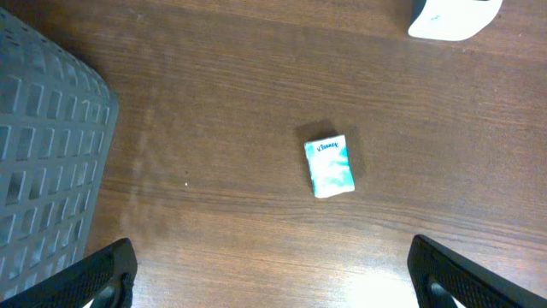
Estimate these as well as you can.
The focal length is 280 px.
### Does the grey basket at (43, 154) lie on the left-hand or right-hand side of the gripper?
To bring the tool in line with the grey basket at (43, 154), nudge it left.

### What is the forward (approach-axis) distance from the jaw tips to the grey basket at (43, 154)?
Projected onto the approach axis, the distance from the fingertips to the grey basket at (43, 154) comes to 5.8 in.

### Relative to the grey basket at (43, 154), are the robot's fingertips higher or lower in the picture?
The robot's fingertips are lower in the picture.

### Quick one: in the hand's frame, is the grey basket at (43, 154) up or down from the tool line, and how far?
The up/down move of the end effector in its own frame that lines it up with the grey basket at (43, 154) is 1.4 in down.

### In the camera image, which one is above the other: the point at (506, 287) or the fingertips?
The fingertips appear above the point at (506, 287) in the camera image.

